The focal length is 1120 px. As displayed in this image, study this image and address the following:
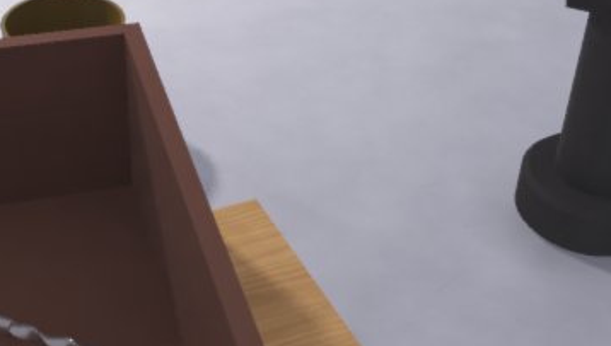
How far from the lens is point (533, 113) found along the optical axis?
84.2cm

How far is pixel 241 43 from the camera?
902mm

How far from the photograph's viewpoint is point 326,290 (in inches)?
26.67

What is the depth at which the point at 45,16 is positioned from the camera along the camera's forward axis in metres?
0.786

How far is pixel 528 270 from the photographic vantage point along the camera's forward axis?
70.2cm

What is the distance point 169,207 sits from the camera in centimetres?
59.8

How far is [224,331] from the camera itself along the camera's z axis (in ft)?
1.628

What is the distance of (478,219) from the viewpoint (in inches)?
29.12
